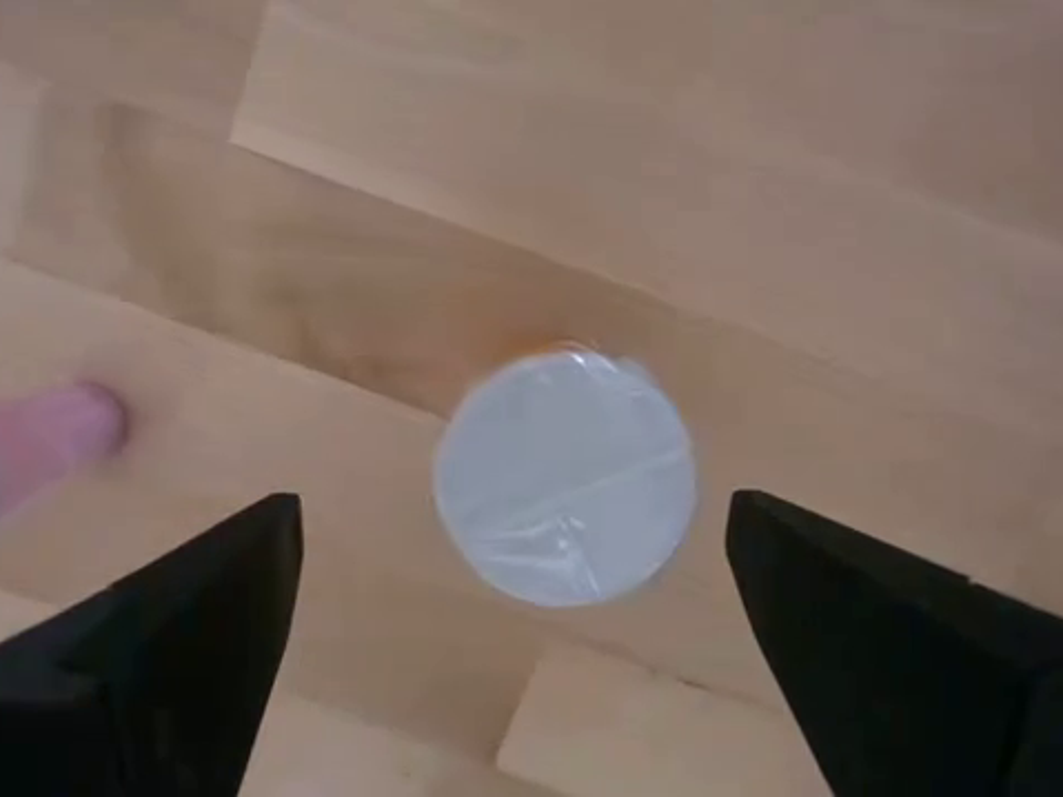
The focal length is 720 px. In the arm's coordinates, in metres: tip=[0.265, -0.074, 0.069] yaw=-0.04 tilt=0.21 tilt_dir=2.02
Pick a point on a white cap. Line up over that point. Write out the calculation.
White cap: pixel (564, 462)
Going straight down, the gripper lands at: (526, 487)
Error right in the picture ≈ 0.006 m
Error up in the picture ≈ 0.005 m
Picture right, in the arm's axes = (cos(yaw), sin(yaw)) = (cos(-0.04), sin(-0.04)) = (0.999, -0.040)
Picture up, in the arm's axes = (-sin(yaw), cos(yaw)) = (0.040, 0.999)
Move = error right · picture right + error up · picture up = 0.006 · (0.999, -0.040) + 0.005 · (0.040, 0.999) = (0.006, 0.005) m
Target = tip + move = (0.265, -0.074) + (0.006, 0.005) = (0.271, -0.069) m
Distance to move = √(0.006² + 0.005²) = 0.008 m
Already lined up (within 0.02 m)? 0.008 < 0.02, so yes
